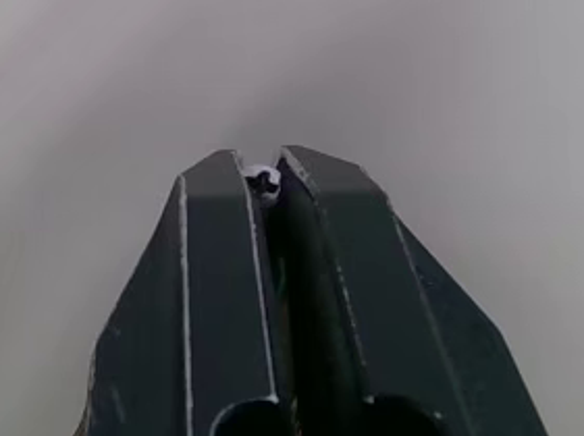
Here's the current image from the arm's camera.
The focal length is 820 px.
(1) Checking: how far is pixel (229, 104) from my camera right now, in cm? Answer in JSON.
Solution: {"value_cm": 13.4}
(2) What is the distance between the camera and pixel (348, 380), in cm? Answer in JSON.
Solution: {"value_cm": 6.5}
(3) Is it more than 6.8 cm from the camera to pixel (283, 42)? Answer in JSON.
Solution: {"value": true}
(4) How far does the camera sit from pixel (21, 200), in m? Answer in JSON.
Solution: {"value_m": 0.124}
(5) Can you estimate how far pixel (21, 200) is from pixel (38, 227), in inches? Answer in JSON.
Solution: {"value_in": 0.2}
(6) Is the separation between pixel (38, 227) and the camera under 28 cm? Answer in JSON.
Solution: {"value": true}
